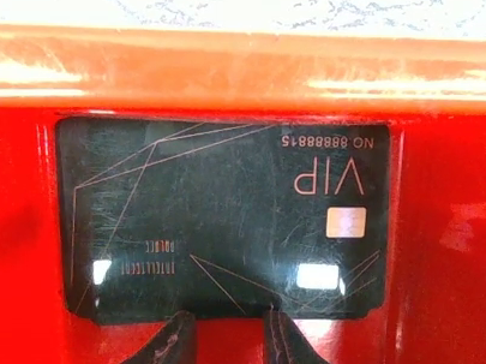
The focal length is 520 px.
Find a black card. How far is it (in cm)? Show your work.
Location: (225, 214)
Endpoints: (61, 220), (387, 220)
Apparent span = 387 - 61 = 326 px
Real span ≈ 8.7 cm
Distance from the camera = focal length * real span / apparent span = 520 * 8.7 / 326 = 13.9 cm
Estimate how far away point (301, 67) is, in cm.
6.6
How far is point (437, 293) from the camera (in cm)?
12.5
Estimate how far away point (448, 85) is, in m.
0.07
